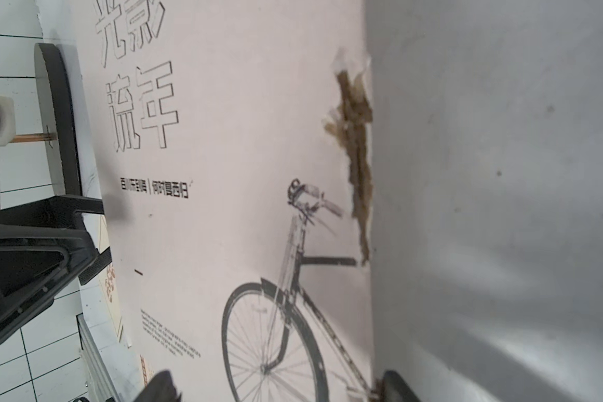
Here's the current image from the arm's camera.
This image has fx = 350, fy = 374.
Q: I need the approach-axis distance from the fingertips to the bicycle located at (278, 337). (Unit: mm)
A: 17 mm
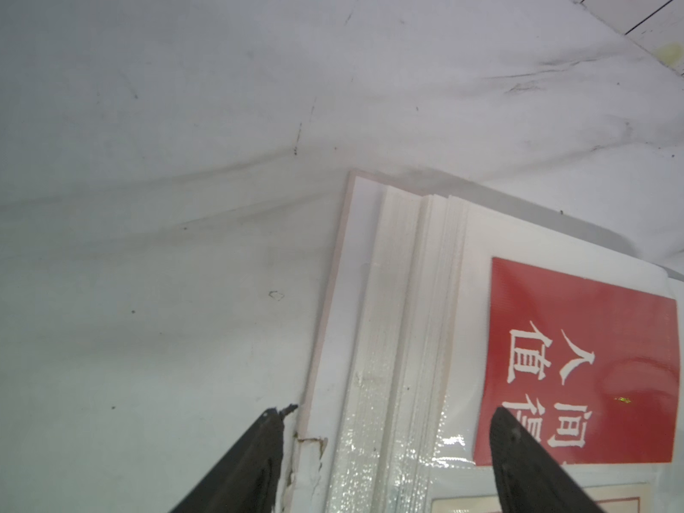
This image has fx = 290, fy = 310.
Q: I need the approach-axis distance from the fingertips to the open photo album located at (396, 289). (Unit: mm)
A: 66 mm
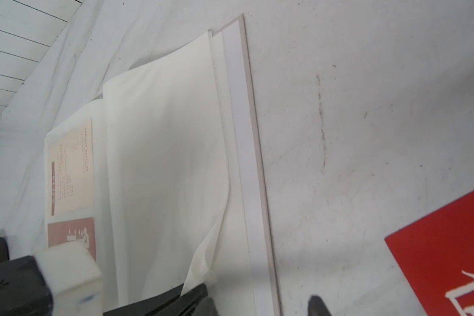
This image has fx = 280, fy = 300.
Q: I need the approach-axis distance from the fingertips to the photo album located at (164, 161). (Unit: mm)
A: 179 mm
